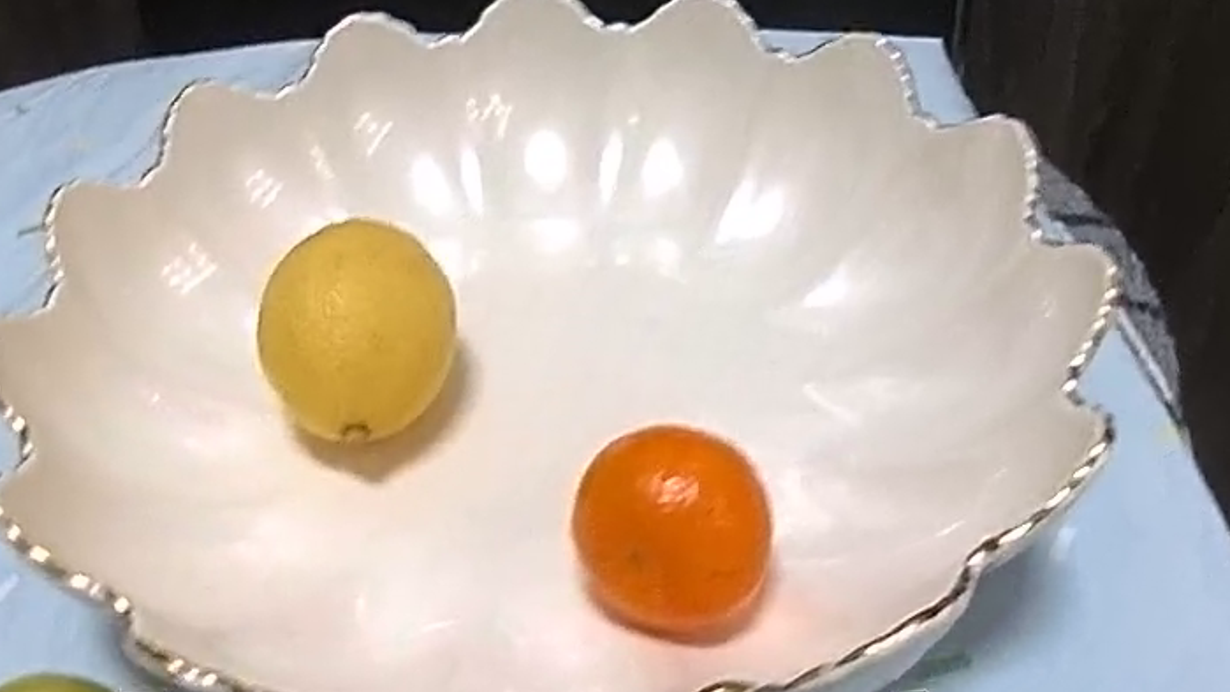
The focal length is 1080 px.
Q: Shifting the mandarin at [671, 530] which way, left or right in the camera view, would widen the horizontal gap between it and the lemon at [358, 333]?
A: right
Q: Calling sorted(objects, key=lambda o: o.y) on pixel coordinates with y pointing down, which is first, the mandarin at [671, 530] or the lemon at [358, 333]?
A: the lemon
Q: If this photo were rotated 90 degrees counterclockwise, would the mandarin at [671, 530] be above or below the lemon at [358, 333]?
A: above
Q: If I add a logo on one half, which half keeps it off the part of the bowl at [81, 333], left or right?
A: right
Q: In a top-to-bottom list of what's in the photo, would the lemon at [358, 333] be placed ahead of the mandarin at [671, 530]?
A: yes
